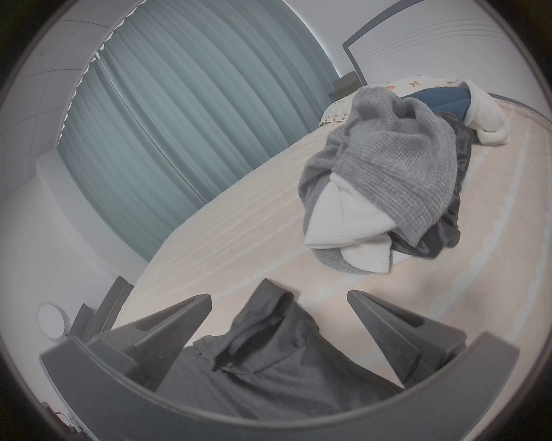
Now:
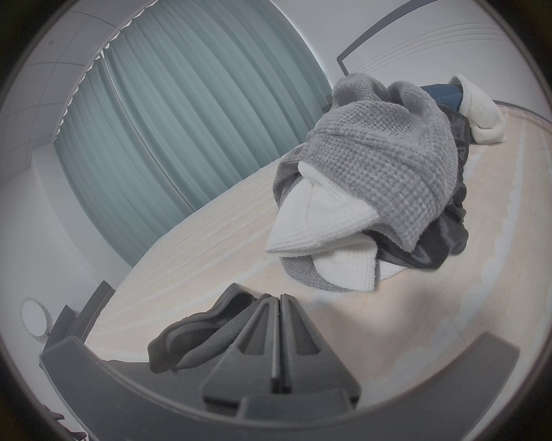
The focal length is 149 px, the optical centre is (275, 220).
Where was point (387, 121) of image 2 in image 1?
[405, 150]
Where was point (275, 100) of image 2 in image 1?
[282, 89]
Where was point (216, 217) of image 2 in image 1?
[234, 209]
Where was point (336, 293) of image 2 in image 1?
[359, 275]
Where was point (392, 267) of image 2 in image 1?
[401, 255]
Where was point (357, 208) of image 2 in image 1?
[382, 219]
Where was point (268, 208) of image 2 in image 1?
[289, 201]
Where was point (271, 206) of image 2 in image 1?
[292, 200]
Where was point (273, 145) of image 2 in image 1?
[281, 133]
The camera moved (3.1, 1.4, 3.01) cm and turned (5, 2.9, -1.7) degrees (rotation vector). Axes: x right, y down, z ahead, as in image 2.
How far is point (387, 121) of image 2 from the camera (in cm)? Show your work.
Same point in image 1: (405, 150)
Lens distortion: too large to triangulate
Depth by eye ~ 6.1 cm
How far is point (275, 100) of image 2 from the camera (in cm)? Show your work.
Same point in image 1: (282, 89)
Lens distortion: too large to triangulate
Depth by eye ~ 104.3 cm
